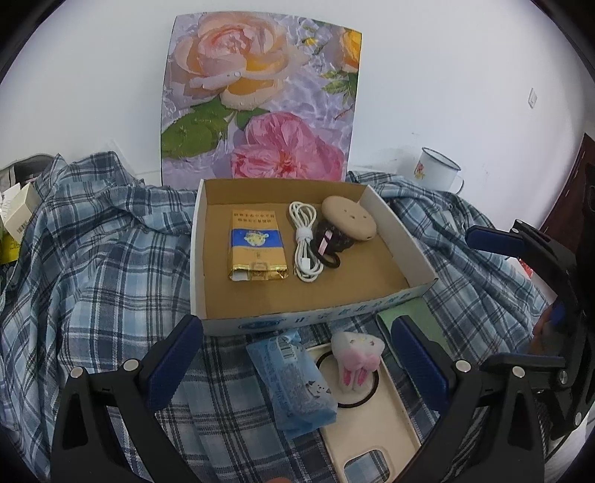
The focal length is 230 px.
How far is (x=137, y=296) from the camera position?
0.589 ft

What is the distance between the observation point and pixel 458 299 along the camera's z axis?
0.247 metres

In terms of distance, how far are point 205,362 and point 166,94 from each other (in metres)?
0.333

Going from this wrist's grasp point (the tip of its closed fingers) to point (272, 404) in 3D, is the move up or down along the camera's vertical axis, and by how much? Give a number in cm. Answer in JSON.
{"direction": "down", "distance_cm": 6.9}

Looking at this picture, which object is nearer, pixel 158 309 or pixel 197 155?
pixel 158 309

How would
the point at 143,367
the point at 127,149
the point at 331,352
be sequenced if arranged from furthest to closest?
the point at 127,149
the point at 331,352
the point at 143,367

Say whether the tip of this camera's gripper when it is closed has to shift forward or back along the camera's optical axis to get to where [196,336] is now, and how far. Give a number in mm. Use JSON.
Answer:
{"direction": "back", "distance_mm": 35}

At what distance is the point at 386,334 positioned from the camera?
195mm

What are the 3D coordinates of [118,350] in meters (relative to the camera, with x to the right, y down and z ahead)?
(-0.152, 0.085, 0.135)

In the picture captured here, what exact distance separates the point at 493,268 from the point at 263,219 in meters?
0.376

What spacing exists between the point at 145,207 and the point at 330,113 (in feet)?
0.946

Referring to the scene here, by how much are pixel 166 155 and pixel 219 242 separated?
16.6 centimetres

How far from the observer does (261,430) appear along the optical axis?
128 mm

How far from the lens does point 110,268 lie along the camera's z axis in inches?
6.89

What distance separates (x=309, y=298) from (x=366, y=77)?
0.427 meters

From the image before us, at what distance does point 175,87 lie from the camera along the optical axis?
22.4 centimetres

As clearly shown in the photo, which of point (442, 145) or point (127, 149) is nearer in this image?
point (127, 149)

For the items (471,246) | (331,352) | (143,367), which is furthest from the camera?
(331,352)

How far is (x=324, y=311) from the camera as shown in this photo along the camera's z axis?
0.563ft

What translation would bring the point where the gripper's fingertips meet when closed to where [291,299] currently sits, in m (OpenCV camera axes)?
(-0.005, 0.011, 0.081)

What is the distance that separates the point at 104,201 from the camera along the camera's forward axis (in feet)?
0.673

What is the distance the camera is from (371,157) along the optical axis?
19.21 inches

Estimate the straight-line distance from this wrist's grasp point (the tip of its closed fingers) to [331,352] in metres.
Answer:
0.073

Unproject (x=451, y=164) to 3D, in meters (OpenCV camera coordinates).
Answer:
(0.372, -0.209, 0.432)

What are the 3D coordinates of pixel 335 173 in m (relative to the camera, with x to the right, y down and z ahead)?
(0.061, -0.126, 0.354)

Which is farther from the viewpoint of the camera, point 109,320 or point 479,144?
point 479,144

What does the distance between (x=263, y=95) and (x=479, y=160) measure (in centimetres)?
77.8
